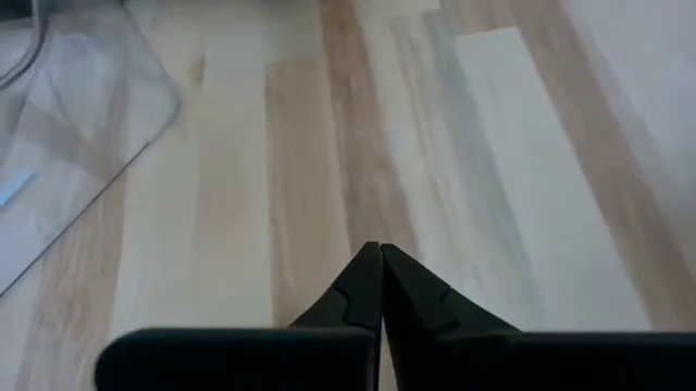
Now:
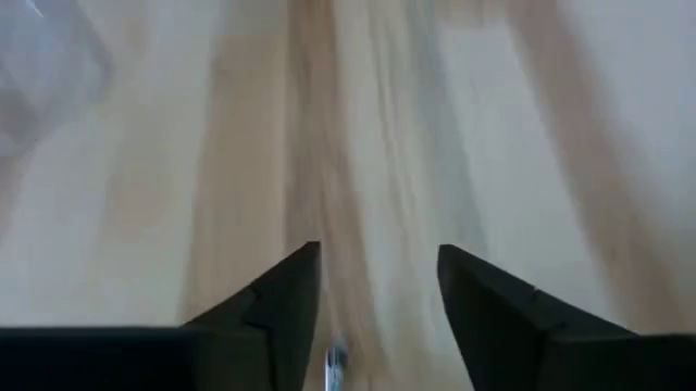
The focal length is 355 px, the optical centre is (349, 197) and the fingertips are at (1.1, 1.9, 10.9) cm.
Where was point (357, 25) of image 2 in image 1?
[384, 41]
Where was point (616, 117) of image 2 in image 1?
[624, 106]
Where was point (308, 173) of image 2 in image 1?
[359, 175]
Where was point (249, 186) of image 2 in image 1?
[312, 189]
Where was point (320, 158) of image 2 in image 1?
[367, 161]
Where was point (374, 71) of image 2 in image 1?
[404, 81]
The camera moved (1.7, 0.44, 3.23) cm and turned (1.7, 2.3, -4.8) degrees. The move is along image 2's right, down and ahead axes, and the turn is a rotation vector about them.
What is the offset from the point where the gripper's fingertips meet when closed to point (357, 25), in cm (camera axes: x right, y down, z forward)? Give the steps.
Match in image 1: (384, 41)
Lens distortion: small
Without the rotation = (384, 41) rotated by (-1.7, -2.3, 4.8) degrees = (382, 57)
Parallax in y = 57 - 25 = 32 px
Pixels from centre = 57 - 197 = -140 px
Depth = (focal length · move down - pixels from centre · move ahead) / parallax = (355 · 0.44 - (-140) · 3.23) / 32 = (156.2 - (-452.2)) / 32 = 608.4 / 32 = 19.0 cm
Right of the camera = (x - centre x) · depth / focal length = (357 - 349) · 19.0 / 355 = 0.4 cm
Down from the camera = (y - centre y) · depth / focal length = (25 - 197) · 19.0 / 355 = -9.2 cm
Offset = (right, down, depth) - fingertips = (0.4, -9.2, 19.0) - (1.1, 1.9, 10.9) = (-0.7, -11.1, 8.1) cm
Between the fingers? no
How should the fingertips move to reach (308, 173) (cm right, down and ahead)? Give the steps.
Match in image 1: (359, 175)
Lens distortion: small
Without the rotation = (359, 175) rotated by (-1.7, -2.3, 4.8) degrees = (346, 186)
Parallax in x = 346 - 308 = 38 px
Pixels from centre = 346 - 349 = -3 px
Depth = (focal length · move right - pixels from centre · move ahead) / parallax = (355 · 1.7 - (-3) · 3.23) / 38 = (603.5 - (-9.69)) / 38 = 613.19 / 38 = 16.1 cm
Right of the camera = (x - centre x) · depth / focal length = (308 - 349) · 16.1 / 355 = -1.9 cm
Down from the camera = (y - centre y) · depth / focal length = (173 - 197) · 16.1 / 355 = -1.1 cm
Offset = (right, down, depth) - fingertips = (-1.9, -1.1, 16.1) - (1.1, 1.9, 10.9) = (-3.0, -3.0, 5.2) cm
Between the fingers? no
